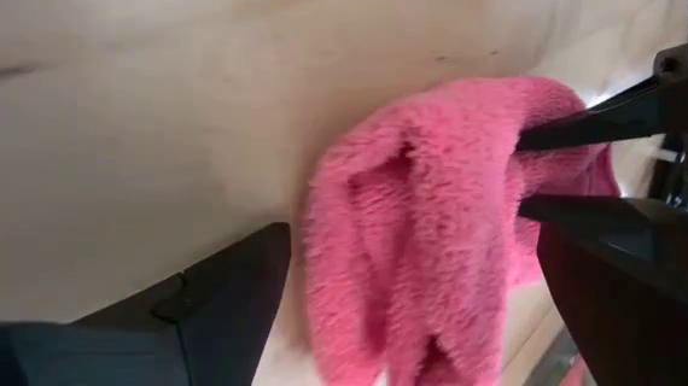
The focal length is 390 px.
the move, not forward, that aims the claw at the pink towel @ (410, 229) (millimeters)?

3 millimetres left and 0 millimetres up.

